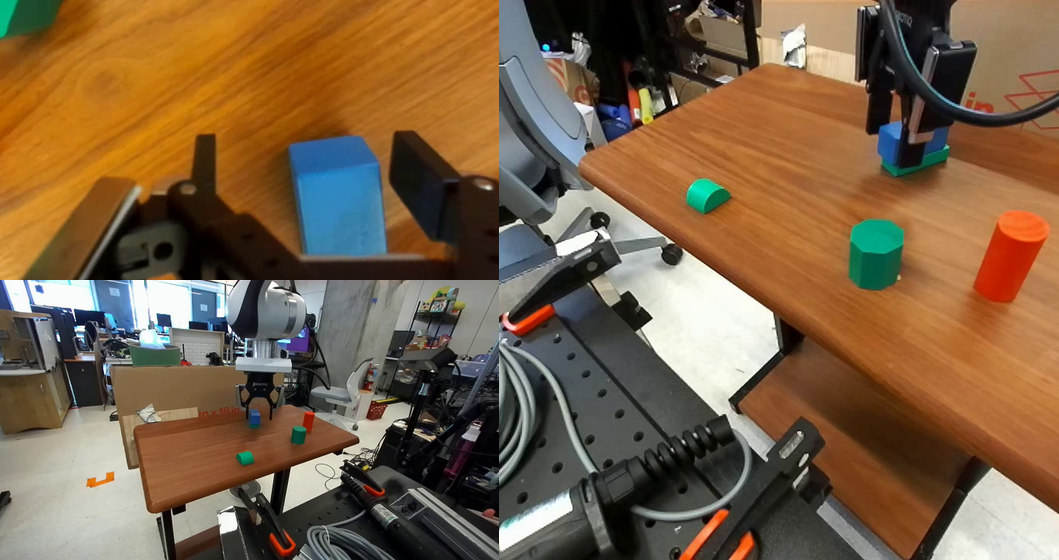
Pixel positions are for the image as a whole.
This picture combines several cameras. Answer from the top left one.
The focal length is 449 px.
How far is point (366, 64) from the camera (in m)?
0.19
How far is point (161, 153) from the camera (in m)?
0.21
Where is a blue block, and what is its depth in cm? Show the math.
Location: (341, 207)
Endpoints: (297, 204), (382, 192)
Span in the image = √((382 − 297)² + (204 − 192)²) = 86 px
True span ≈ 3.0 cm
Depth = focal length × true span ÷ span in the image = 449 × 3.0 ÷ 86 = 15.7 cm
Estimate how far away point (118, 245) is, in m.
0.10
